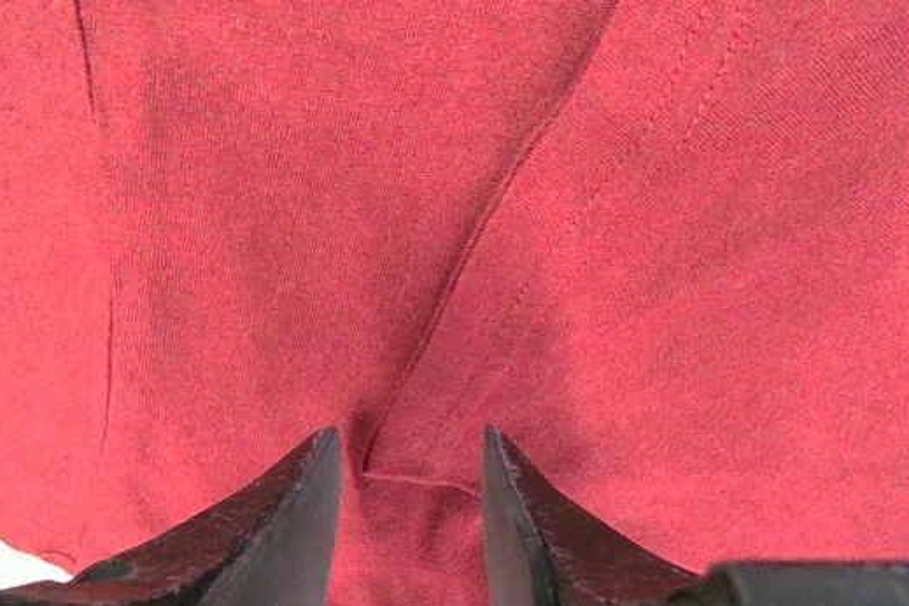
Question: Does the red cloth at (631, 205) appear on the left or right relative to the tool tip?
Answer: The answer is right.

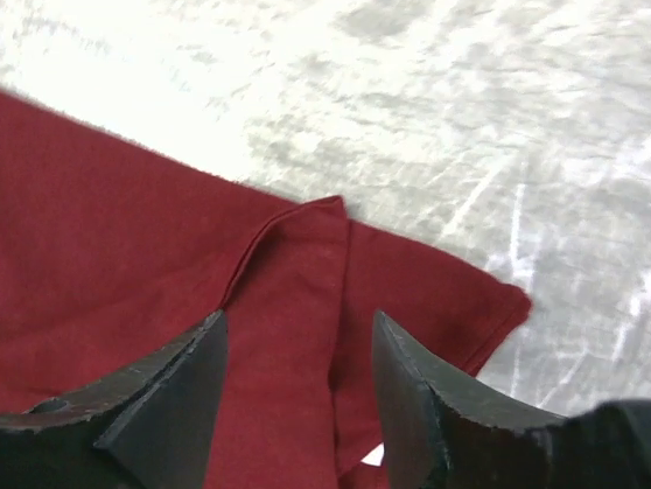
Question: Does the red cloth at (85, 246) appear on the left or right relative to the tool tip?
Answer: The answer is left.

